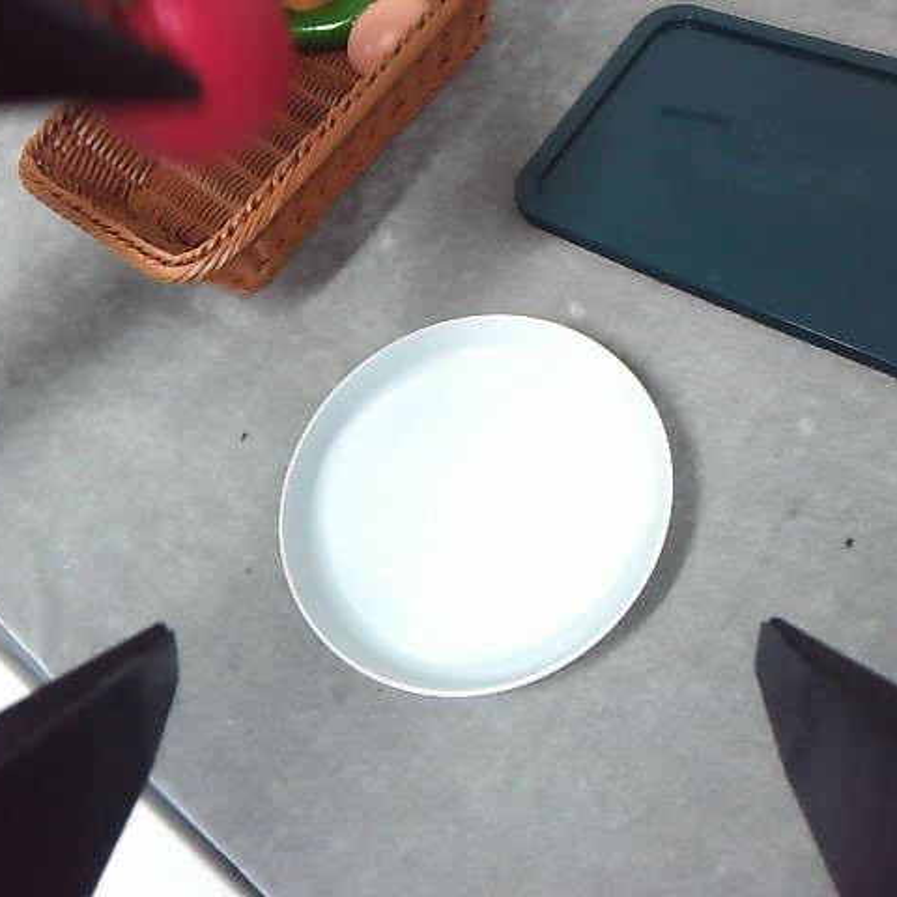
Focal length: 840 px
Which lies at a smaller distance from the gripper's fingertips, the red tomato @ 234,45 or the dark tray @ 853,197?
the red tomato

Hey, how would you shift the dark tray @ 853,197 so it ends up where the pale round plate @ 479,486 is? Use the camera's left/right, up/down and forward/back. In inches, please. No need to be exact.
left 7in / down 5in / back 0in

